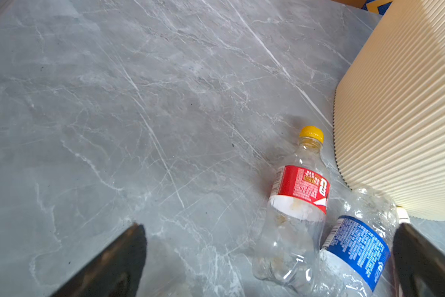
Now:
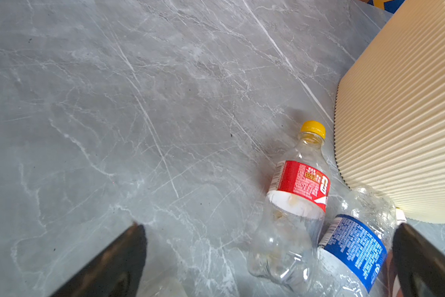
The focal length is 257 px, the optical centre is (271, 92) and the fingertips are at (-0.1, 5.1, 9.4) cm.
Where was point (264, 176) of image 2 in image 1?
[266, 182]
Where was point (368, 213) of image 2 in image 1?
[368, 212]
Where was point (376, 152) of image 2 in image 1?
[373, 153]
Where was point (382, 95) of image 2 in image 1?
[374, 96]
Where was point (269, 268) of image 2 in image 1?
[274, 271]
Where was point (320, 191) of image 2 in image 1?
[320, 193]
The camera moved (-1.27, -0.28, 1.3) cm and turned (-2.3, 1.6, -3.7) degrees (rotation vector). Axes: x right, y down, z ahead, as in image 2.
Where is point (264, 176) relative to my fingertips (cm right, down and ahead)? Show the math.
In image 1: (266, 182)
Lens distortion: small, but non-square pixels can throw off triangulation
Depth by eye ≈ 30.3 cm
Right of the camera ≈ -0.8 cm
Down from the camera ≈ 9.2 cm
From the fingertips = (right, down, depth) - fingertips = (-0.8, 9.2, 30.3) - (-0.1, 5.1, 9.4) = (-0.7, 4.1, 20.9) cm
Would closing now pinch that exact spot? no
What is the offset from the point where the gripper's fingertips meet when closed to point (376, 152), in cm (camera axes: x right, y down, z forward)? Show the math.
In image 1: (373, 153)
Lens distortion: small
Without the rotation = (373, 153) rotated by (2.3, -1.6, 3.7) degrees = (360, 148)
Shift in x = 360 - 376 = -16 px
Pixels from centre = 360 - 271 = 89 px
Depth = (focal length * move right - pixels from centre * move ahead) / shift = (257 * (-1.27) - 89 * 1.3) / (-16) = (-326.39 - 115.7) / (-16) = -442.09 / (-16) = 27.6 cm
Right of the camera ≈ 11.3 cm
Down from the camera ≈ 6.0 cm
From the fingertips = (right, down, depth) - fingertips = (11.3, 6.0, 27.6) - (-0.1, 5.1, 9.4) = (11.4, 0.9, 18.2) cm
Would closing now pinch that exact spot? no
